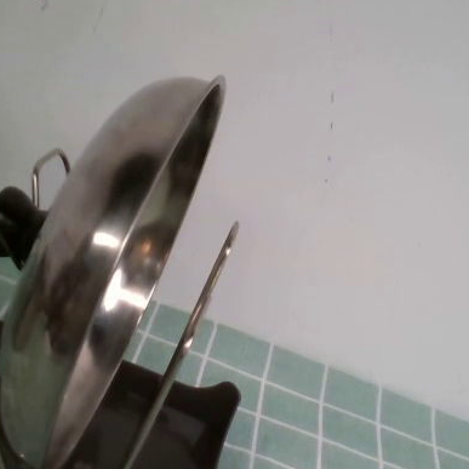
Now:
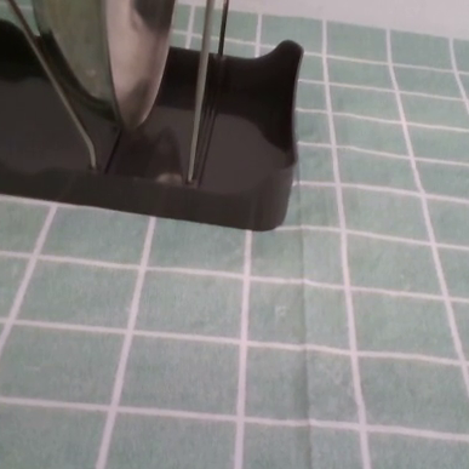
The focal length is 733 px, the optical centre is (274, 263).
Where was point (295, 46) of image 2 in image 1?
[233, 391]
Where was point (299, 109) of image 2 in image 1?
[226, 445]
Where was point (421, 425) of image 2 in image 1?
out of view
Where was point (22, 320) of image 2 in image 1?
out of view
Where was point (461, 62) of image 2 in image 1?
[384, 414]
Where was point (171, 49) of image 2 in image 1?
[121, 365]
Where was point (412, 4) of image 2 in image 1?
[353, 349]
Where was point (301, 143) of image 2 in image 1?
out of view
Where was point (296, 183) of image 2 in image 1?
out of view
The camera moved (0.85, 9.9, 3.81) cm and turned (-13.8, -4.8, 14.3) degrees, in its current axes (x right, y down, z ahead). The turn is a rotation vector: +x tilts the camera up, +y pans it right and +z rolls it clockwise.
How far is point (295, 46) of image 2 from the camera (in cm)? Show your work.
Match in image 1: (233, 391)
Lens distortion: small
With the camera's turn undone = (233, 391) rotated by (13.8, 4.8, -14.3) degrees = (305, 213)
Parallax in y = 213 − 46 = 167 px
Pixels from centre = 213 − 263 = -50 px
Depth = (focal length × move down − pixels from centre × move ahead) ÷ parallax = (733 × 9.9 − (-50) × 3.81) ÷ 167 = (7256.7 − (-190.5)) ÷ 167 = 7447.2 ÷ 167 = 44.6 cm
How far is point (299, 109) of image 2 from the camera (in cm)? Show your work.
Match in image 1: (226, 445)
Lens distortion: small
With the camera's turn undone = (226, 445) rotated by (13.8, 4.8, -14.3) degrees = (311, 265)
Parallax in y = 265 − 109 = 156 px
Pixels from centre = 265 − 263 = 2 px
Depth = (focal length × move down − pixels from centre × move ahead) ÷ parallax = (733 × 9.9 − 2 × 3.81) ÷ 156 = (7256.7 − 7.62) ÷ 156 = 7249.08 ÷ 156 = 46.5 cm
